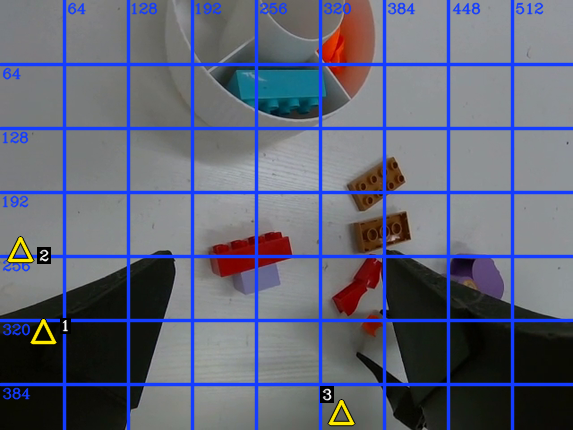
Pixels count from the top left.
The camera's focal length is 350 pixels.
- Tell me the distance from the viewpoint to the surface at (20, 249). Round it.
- It's 25 cm away.
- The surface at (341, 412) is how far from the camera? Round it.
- Roughly 35 cm from the viewpoint.
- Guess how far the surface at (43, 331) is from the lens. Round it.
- 7 cm, roughly.
